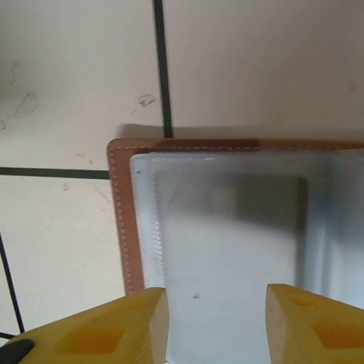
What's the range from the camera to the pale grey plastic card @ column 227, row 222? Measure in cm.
Estimated at 12.3 cm.
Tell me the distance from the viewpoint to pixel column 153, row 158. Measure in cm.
12.6 cm from the camera.
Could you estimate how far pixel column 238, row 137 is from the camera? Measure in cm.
Somewhere near 12.1 cm.
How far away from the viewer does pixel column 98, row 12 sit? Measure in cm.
Looks like 12.7 cm.
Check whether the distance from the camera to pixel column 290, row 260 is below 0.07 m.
no
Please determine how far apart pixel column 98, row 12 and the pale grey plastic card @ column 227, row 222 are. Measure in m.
Around 0.090 m.
